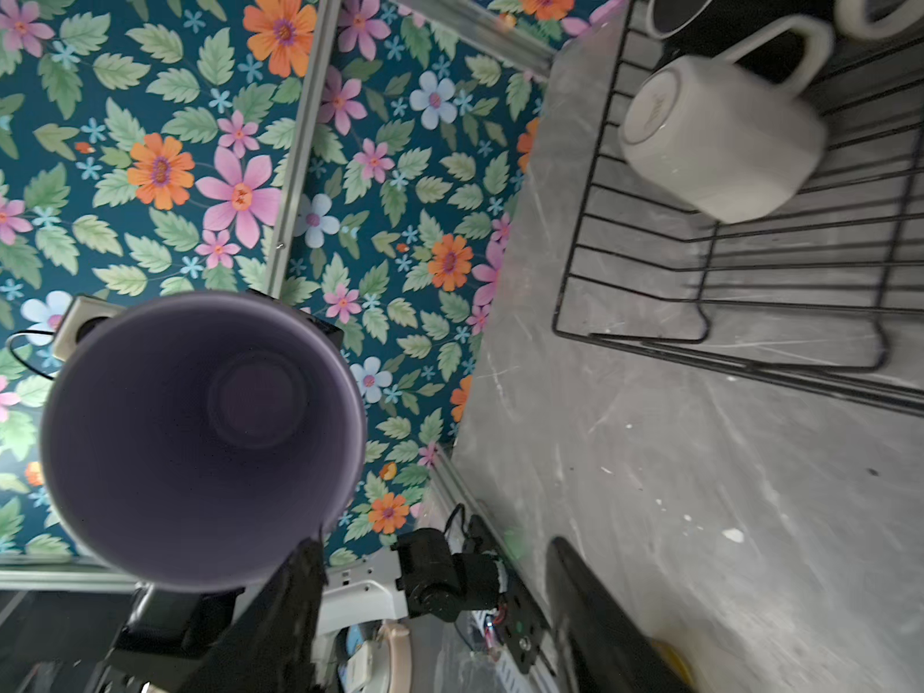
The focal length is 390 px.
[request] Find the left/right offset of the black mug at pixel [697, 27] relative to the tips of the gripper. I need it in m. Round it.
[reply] right: 0.19 m
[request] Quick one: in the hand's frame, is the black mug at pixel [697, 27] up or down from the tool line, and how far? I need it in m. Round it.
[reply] up: 0.15 m
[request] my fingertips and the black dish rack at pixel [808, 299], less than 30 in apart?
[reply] yep
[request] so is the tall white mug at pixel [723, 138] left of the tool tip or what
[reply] nope
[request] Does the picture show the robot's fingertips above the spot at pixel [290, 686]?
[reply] yep
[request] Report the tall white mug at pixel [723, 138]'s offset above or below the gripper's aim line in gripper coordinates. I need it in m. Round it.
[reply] up: 0.08 m
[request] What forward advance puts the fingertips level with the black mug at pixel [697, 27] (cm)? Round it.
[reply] 27 cm
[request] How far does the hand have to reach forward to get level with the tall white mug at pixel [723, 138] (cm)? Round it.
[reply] 21 cm
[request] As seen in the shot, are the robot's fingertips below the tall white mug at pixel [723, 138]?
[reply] yep
